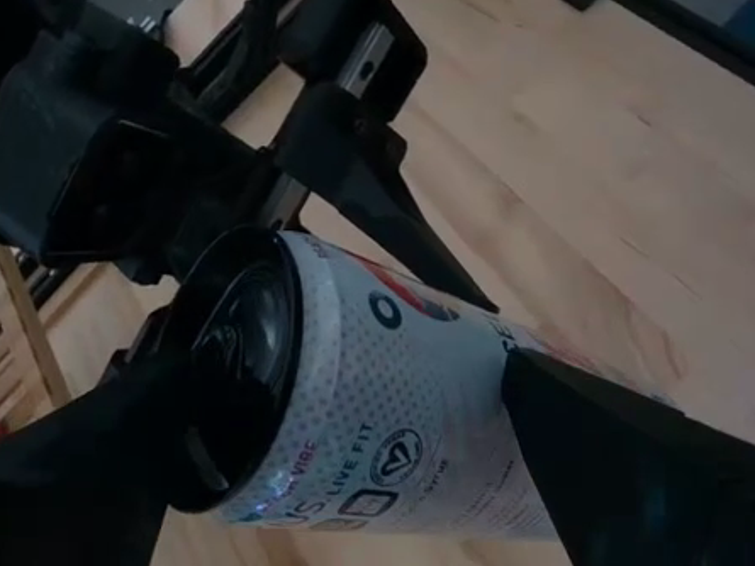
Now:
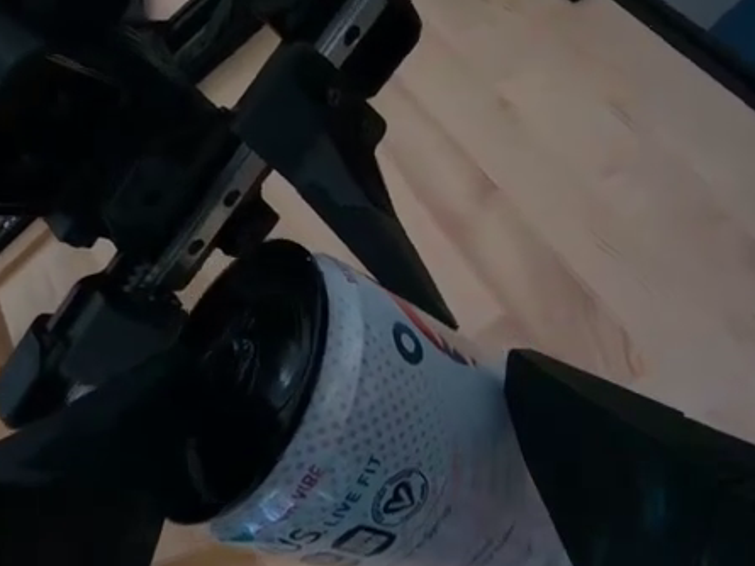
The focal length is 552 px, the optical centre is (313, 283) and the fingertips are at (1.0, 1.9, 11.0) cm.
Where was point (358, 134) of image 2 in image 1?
[384, 156]
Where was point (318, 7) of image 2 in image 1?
[334, 49]
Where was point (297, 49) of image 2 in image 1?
[322, 89]
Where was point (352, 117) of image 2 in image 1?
[377, 142]
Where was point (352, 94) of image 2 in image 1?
[374, 120]
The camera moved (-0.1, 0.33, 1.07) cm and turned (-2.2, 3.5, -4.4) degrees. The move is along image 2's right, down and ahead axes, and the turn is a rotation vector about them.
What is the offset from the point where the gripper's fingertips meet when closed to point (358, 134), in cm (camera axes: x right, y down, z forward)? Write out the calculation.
Match in image 1: (384, 156)
Lens distortion: small
With the camera's turn undone = (384, 156) rotated by (2.2, -3.5, 4.4) degrees = (361, 139)
Shift in y = 139 - 134 = 5 px, too small to triangulate
Depth by eye ≈ 16.8 cm
Right of the camera = (x - centre x) * depth / focal length = (358 - 313) * 16.8 / 552 = 1.4 cm
Down from the camera = (y - centre y) * depth / focal length = (134 - 283) * 16.8 / 552 = -4.5 cm
Offset = (right, down, depth) - fingertips = (1.4, -4.5, 16.8) - (1.0, 1.9, 11.0) = (0.4, -6.4, 5.8) cm
If I closed now, would that point be between the fingertips? no
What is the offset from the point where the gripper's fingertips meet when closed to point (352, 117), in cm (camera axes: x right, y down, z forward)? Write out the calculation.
Match in image 1: (377, 142)
Lens distortion: small
With the camera's turn undone = (377, 142) rotated by (2.2, -3.5, 4.4) degrees = (355, 124)
Shift in y = 124 - 117 = 7 px, too small to triangulate
Depth by eye ≈ 16.3 cm
Right of the camera = (x - centre x) * depth / focal length = (352 - 313) * 16.3 / 552 = 1.2 cm
Down from the camera = (y - centre y) * depth / focal length = (117 - 283) * 16.3 / 552 = -4.9 cm
Offset = (right, down, depth) - fingertips = (1.2, -4.9, 16.3) - (1.0, 1.9, 11.0) = (0.2, -6.8, 5.3) cm
If I closed now, would that point be between the fingertips? no
